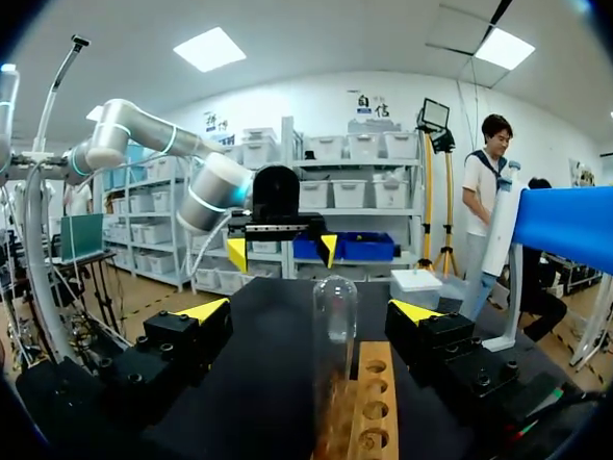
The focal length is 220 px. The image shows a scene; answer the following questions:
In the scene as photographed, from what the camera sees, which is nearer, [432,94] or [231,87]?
[432,94]

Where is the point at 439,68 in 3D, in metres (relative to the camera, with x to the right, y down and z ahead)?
(1.536, -1.871, 1.667)

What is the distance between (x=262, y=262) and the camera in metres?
2.402

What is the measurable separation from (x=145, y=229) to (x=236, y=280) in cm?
160.7

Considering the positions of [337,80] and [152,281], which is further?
[152,281]

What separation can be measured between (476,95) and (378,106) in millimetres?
1357

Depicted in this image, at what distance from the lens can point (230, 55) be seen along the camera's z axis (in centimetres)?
166.9

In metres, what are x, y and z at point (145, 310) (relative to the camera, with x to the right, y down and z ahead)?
(-1.666, 0.838, 1.705)

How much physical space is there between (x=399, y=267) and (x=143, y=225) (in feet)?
10.701

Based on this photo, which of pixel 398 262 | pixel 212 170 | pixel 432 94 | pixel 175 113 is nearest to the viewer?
pixel 212 170

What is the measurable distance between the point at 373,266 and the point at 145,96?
3.723 m

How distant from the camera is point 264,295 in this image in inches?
22.92

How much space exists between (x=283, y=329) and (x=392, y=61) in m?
2.689

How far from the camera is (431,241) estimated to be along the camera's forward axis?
2092 millimetres

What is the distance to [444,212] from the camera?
202.7 centimetres

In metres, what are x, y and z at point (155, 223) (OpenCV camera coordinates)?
(-2.130, -0.086, 2.575)

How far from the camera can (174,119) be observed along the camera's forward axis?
2.711 meters

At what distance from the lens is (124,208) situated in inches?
97.69

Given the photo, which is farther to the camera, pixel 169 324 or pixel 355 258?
pixel 355 258

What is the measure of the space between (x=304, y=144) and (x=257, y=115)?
2.511 feet

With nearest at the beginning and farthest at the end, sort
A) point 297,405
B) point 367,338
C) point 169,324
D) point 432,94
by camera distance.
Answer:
1. point 169,324
2. point 297,405
3. point 367,338
4. point 432,94

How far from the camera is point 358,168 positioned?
2.153m

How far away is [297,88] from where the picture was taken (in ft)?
7.418
